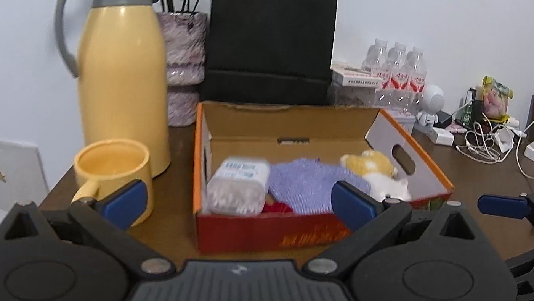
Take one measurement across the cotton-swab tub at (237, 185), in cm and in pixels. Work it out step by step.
Real size ≈ 6.7 cm
Edge pixels: (207, 183), (267, 190)
Apparent size = √((267 - 207)² + (190 - 183)²) = 60 px
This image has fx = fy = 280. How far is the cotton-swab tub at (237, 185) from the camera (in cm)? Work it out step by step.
Distance from the camera = focal length · real size / apparent size = 280 · 6.7 / 60 = 31.3 cm
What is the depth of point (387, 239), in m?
0.073
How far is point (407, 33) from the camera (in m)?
0.644
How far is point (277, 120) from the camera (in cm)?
46.6
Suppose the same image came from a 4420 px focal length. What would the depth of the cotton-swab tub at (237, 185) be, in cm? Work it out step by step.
Distance from the camera = focal length · real size / apparent size = 4420 · 6.7 / 60 = 493.6 cm
